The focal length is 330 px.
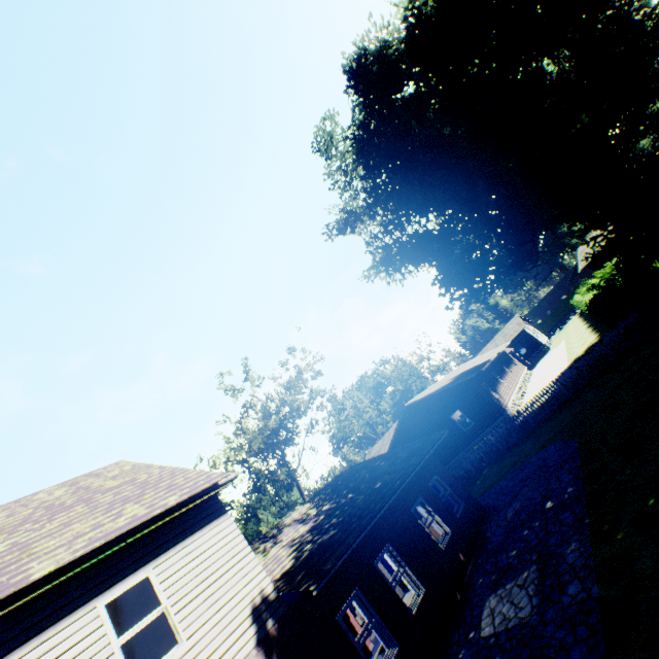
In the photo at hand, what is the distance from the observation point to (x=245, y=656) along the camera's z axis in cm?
675

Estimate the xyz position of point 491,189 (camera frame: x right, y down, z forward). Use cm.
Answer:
(1204, -1036, 2447)

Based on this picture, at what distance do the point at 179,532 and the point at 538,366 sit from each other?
151 feet

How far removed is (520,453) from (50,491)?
2063cm

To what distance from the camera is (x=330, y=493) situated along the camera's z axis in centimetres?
1498

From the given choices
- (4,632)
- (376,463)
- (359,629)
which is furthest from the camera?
(376,463)

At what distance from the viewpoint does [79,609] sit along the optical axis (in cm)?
608

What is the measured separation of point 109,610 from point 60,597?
9.92m

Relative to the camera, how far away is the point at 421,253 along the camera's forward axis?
104 feet

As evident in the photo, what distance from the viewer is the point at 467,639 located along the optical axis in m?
8.29

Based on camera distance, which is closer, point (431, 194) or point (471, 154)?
point (471, 154)

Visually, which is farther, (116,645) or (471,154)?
(471,154)

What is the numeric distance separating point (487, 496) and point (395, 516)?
723cm

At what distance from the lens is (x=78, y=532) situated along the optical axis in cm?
745

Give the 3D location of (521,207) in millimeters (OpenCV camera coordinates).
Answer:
(13878, -8818, 23812)

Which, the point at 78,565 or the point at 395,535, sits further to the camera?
the point at 395,535

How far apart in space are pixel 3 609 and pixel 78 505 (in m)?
4.21

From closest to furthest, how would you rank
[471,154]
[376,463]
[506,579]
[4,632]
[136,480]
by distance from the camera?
[4,632], [506,579], [136,480], [376,463], [471,154]

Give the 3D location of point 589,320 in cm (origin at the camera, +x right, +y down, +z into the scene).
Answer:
(2974, -100, 3769)

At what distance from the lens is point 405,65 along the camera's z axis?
19391mm

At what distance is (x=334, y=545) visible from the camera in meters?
8.91

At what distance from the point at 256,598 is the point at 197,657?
1531 mm

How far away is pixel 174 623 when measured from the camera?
6598 millimetres
